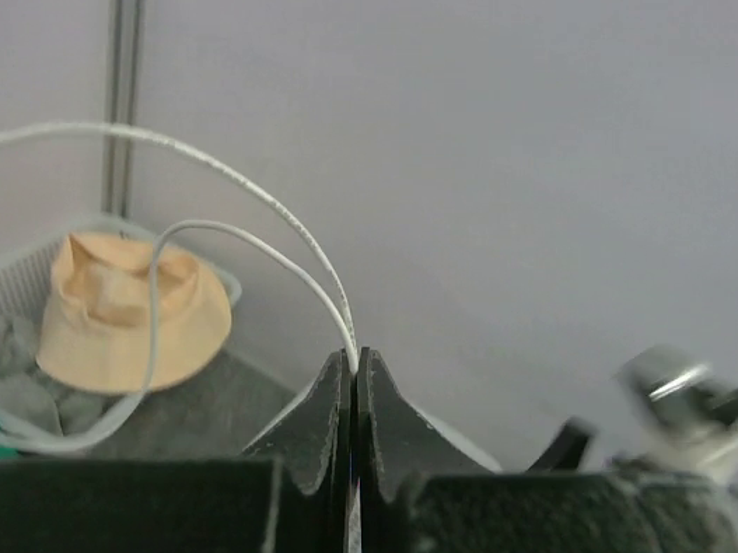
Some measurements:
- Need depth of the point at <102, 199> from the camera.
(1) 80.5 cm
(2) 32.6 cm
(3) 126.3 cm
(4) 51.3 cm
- 1
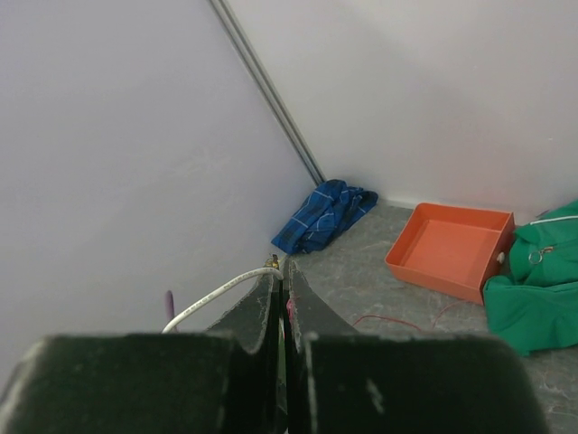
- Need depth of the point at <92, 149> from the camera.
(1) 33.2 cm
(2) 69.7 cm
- 2
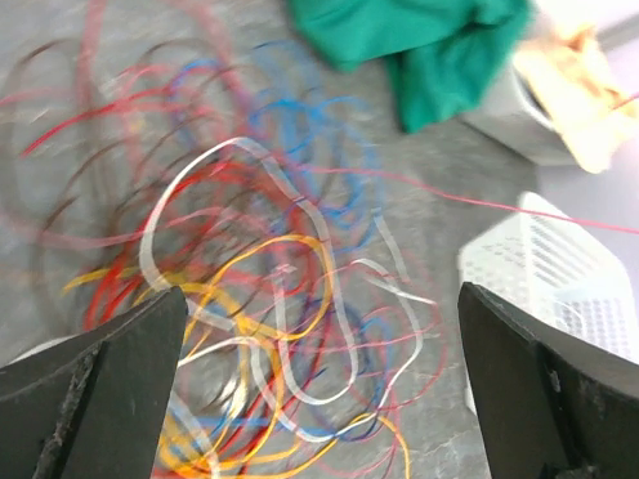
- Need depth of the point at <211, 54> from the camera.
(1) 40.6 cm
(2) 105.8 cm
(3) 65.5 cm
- 1
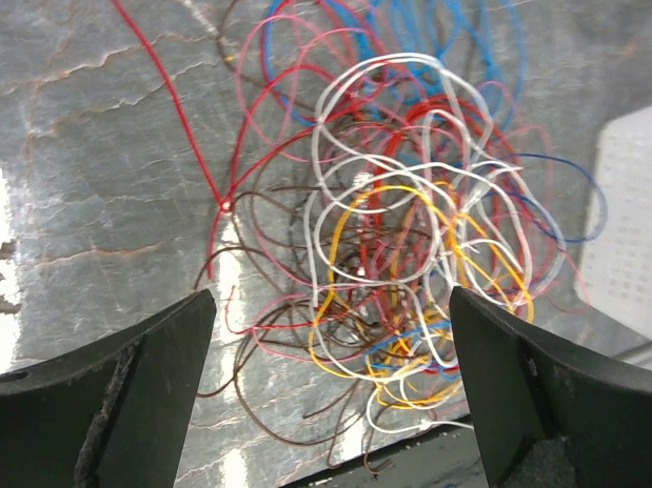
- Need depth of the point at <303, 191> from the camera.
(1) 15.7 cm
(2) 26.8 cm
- 2
